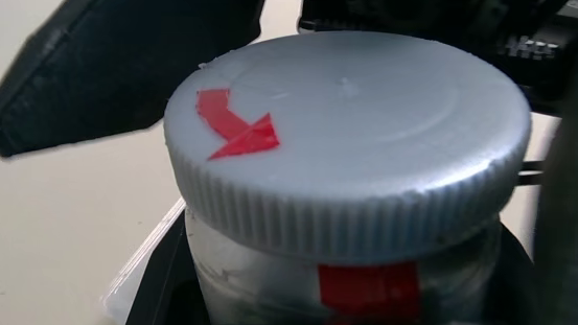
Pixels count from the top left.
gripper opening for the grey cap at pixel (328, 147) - 2.1in
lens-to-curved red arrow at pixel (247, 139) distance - 2.5in
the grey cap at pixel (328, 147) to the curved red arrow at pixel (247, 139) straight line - 0.5in
